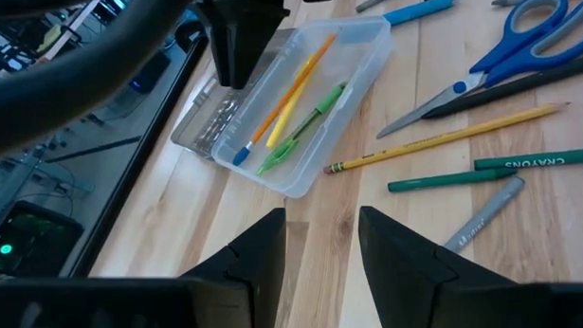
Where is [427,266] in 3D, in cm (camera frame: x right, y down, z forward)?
(2.8, 2.2, 6.3)

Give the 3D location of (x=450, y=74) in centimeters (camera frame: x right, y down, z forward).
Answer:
(14.8, -8.3, 28.3)

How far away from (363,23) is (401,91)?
9.5cm

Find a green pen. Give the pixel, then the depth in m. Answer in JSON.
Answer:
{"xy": [308, 123], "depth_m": 0.339}

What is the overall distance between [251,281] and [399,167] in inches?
8.96

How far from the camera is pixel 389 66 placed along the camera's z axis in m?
0.33

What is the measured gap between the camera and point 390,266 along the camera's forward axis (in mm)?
78

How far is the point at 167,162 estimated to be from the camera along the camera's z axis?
1.629 feet

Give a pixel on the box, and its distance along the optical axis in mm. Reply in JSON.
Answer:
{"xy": [303, 100], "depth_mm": 375}

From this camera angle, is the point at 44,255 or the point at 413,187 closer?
the point at 413,187

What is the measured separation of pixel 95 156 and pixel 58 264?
4.152ft

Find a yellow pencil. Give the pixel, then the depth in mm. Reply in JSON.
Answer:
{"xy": [286, 109], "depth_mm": 366}

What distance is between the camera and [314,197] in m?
0.29

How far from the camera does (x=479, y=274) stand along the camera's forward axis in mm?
60

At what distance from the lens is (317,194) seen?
11.63 inches

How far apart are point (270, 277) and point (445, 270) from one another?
0.04 m

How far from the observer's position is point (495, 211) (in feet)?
0.66

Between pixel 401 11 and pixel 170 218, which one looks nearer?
pixel 401 11

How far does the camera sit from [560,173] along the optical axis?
0.640ft

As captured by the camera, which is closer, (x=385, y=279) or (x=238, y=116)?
(x=385, y=279)
